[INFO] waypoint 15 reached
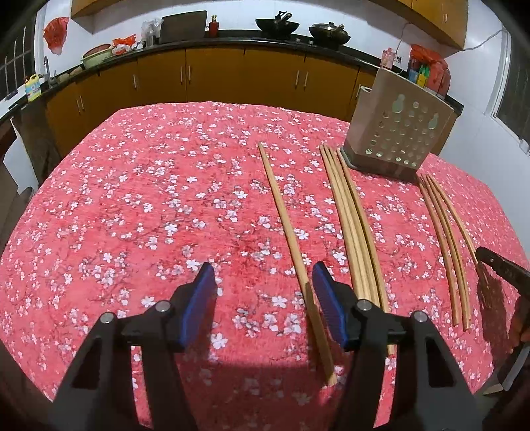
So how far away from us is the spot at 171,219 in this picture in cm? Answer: 16.7
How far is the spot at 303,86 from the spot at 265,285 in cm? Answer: 134.9
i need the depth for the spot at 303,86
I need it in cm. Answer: 111.5
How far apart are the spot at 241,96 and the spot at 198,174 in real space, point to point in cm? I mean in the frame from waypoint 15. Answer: 122.2
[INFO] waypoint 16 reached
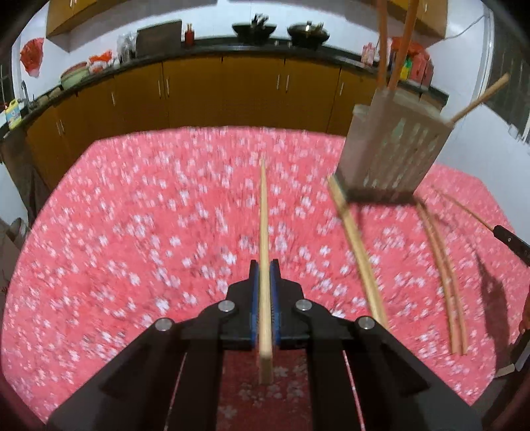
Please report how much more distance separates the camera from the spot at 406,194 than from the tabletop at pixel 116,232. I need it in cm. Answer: 6.5
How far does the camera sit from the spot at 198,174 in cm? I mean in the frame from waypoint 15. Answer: 20.9
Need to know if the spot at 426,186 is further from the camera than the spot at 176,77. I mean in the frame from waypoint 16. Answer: No.
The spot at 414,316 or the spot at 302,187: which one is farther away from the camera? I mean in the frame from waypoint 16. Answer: spot at 302,187
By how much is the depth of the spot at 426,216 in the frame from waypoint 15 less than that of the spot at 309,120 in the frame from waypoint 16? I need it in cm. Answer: 107.9
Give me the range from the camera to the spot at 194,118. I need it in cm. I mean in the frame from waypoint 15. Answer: 30.1
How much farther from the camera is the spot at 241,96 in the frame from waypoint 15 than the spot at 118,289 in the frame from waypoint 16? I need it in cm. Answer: 103.3
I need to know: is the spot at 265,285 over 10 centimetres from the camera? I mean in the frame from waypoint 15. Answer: Yes.
